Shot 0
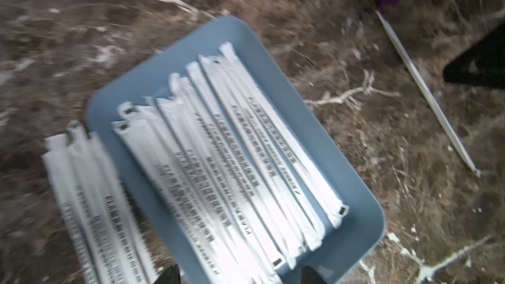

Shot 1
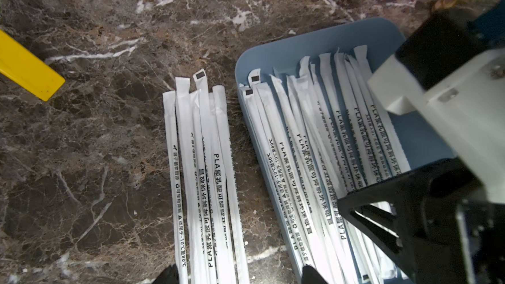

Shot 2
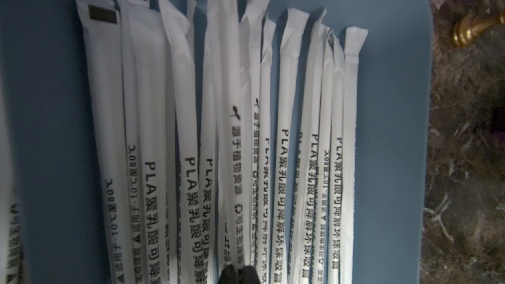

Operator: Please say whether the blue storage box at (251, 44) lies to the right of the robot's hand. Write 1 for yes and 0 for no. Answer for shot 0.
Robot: 1
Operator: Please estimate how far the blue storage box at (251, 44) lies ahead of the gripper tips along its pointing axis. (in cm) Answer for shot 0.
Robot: ~18.3 centimeters
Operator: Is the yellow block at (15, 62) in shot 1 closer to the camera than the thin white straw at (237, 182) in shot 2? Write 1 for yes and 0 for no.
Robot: 0
